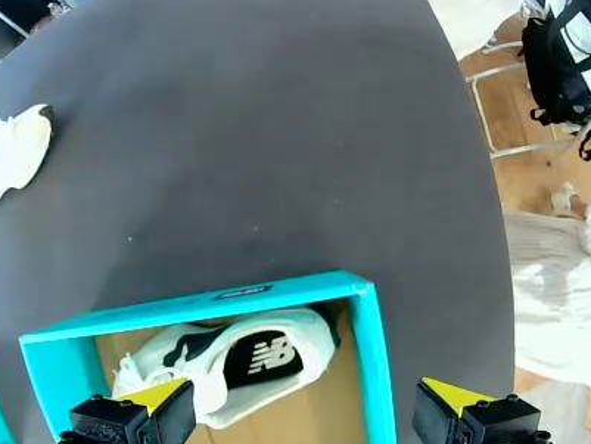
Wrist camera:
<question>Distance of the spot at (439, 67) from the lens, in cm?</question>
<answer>approx. 38.4 centimeters</answer>
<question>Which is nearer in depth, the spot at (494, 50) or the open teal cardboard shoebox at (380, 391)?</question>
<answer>the open teal cardboard shoebox at (380, 391)</answer>
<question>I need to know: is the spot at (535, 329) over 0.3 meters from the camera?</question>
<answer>yes</answer>
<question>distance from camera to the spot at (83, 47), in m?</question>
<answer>approx. 0.411 meters</answer>
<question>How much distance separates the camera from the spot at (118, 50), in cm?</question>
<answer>approx. 40.4 centimeters</answer>
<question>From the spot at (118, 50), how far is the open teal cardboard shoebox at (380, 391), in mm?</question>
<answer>approx. 593 millimeters</answer>
